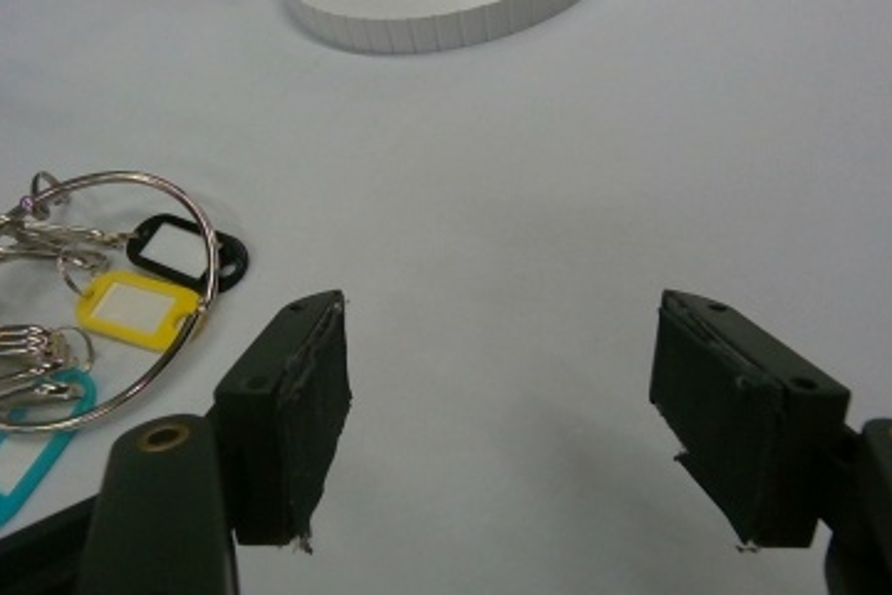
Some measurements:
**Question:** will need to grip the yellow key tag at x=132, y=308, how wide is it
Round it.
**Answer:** 2 centimetres

